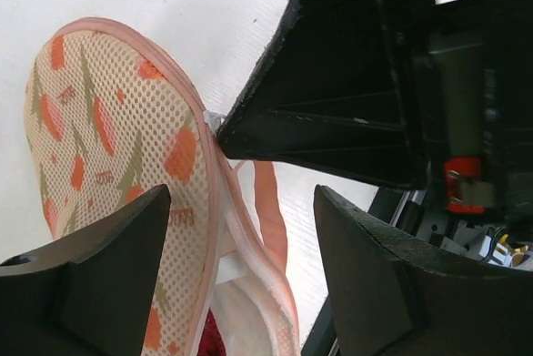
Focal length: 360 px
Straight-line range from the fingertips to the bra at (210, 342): 5 inches.
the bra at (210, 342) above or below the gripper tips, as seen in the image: Below.
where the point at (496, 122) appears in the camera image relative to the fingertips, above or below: Above.
